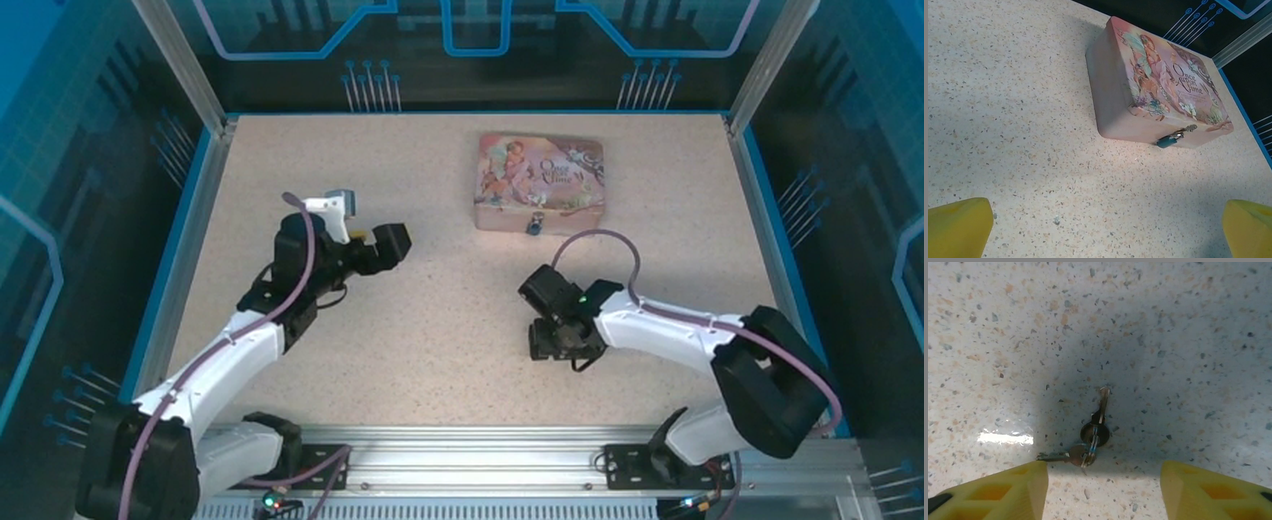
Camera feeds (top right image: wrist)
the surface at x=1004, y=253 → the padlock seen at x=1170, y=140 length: 27.5 cm
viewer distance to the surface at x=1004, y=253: 21.8 cm
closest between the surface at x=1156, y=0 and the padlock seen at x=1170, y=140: the padlock seen at x=1170, y=140
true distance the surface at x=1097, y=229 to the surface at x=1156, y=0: 55.0 cm
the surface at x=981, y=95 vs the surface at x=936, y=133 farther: the surface at x=981, y=95
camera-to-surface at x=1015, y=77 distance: 31.6 cm
